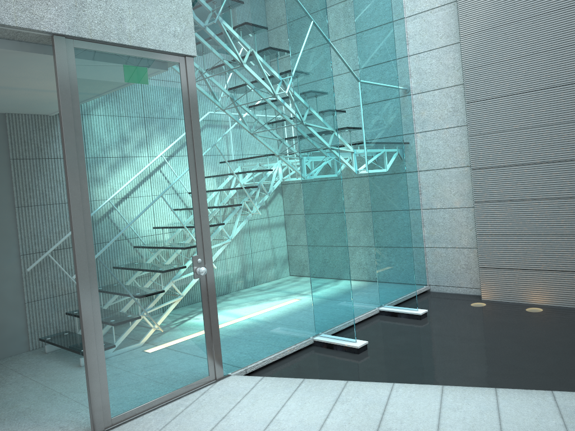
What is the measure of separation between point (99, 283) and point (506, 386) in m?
2.32

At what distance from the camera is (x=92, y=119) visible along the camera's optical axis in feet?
8.63

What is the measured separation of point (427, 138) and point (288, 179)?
2069mm

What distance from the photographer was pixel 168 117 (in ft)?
9.79

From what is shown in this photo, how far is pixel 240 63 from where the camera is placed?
344 cm

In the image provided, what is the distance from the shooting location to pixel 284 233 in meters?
3.67

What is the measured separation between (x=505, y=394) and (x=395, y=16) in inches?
149

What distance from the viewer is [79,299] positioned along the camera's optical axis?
253cm

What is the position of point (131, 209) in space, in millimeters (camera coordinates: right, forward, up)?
(-870, 2768, -60)

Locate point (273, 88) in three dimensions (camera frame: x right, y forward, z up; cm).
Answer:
(-10, 367, 81)

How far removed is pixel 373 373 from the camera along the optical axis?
318 cm

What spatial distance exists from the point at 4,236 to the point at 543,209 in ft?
14.9

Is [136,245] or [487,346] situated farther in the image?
[487,346]

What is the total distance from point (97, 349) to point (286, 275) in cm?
147

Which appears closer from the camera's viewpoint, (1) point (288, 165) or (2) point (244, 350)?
(2) point (244, 350)

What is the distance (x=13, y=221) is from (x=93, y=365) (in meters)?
2.15

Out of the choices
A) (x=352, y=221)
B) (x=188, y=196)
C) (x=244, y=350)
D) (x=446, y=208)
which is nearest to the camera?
(x=188, y=196)

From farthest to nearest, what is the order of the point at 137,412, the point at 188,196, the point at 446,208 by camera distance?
the point at 446,208 > the point at 188,196 > the point at 137,412

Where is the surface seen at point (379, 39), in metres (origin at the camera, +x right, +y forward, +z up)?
(0.81, 4.35, 1.39)

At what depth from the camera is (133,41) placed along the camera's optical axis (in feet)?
9.19

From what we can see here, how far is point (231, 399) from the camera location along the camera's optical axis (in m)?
2.83

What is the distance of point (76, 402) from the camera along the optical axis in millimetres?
3001

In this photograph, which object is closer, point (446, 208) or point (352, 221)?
point (352, 221)
